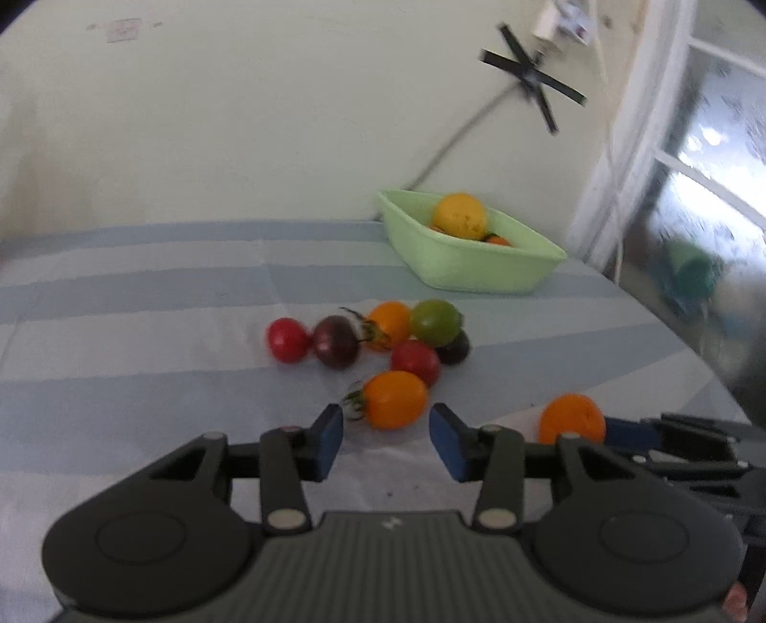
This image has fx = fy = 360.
What's the orange tomato at pixel (395, 399)'s width (inches)?
=> 1.2 inches
Locate the green basin with one point.
=> (471, 266)
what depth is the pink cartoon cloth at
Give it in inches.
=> Can't see any pink cartoon cloth
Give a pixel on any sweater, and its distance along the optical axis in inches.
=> Not in this picture
